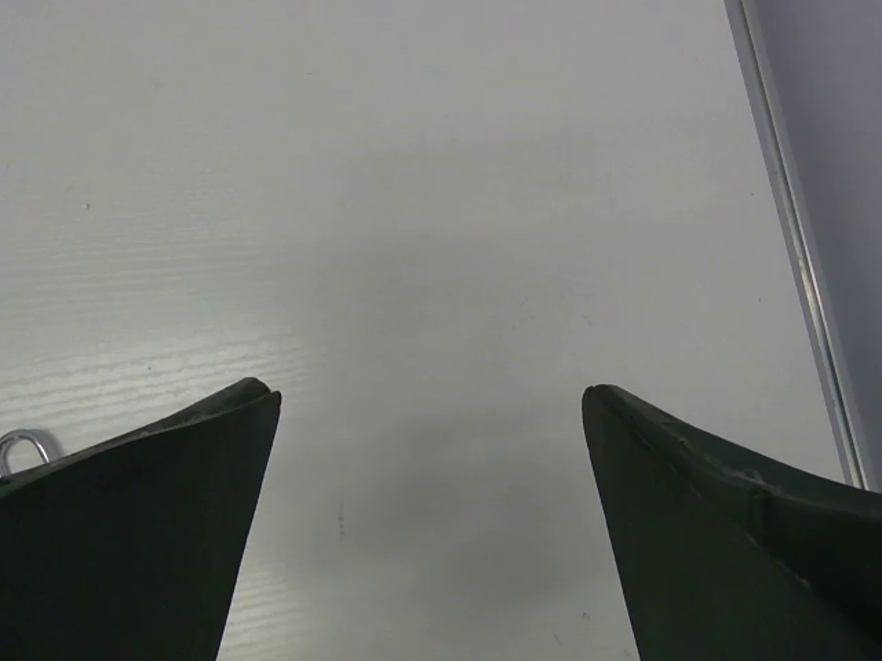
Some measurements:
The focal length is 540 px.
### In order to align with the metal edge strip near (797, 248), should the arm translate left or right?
right

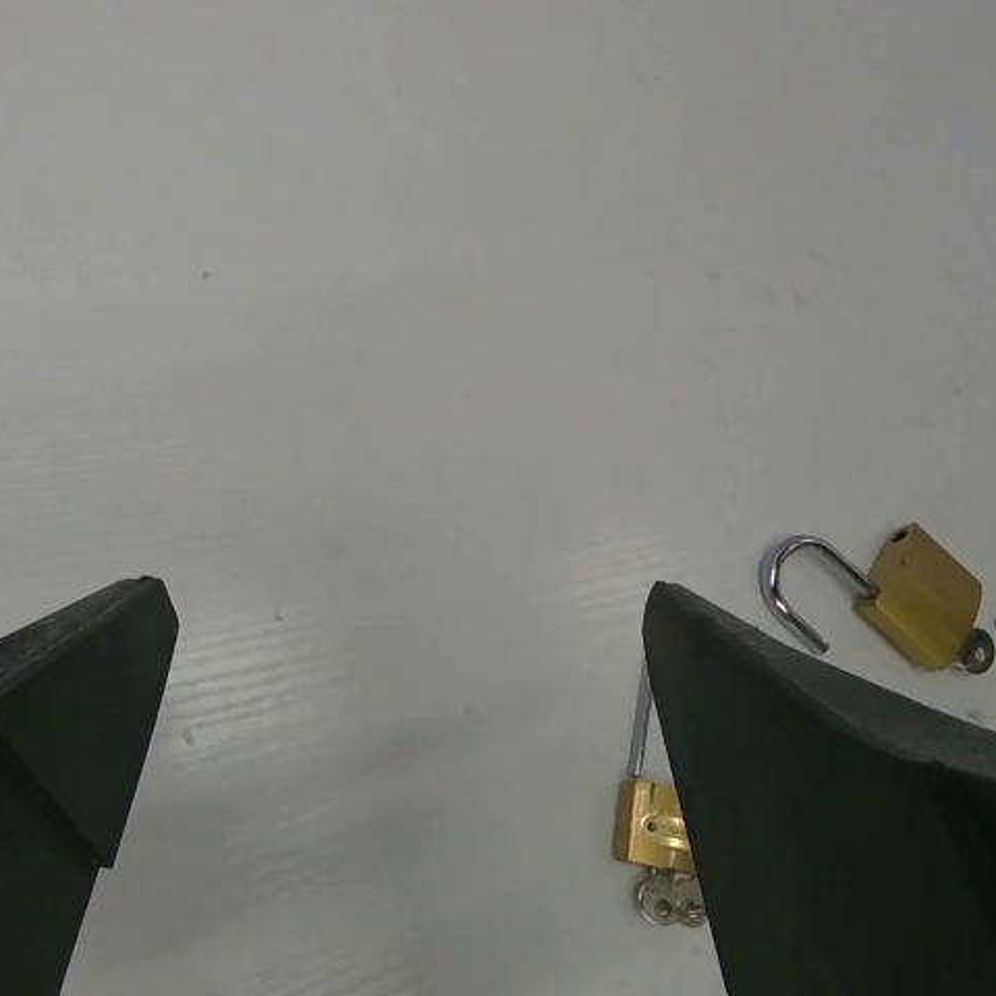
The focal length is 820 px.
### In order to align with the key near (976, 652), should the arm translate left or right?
right

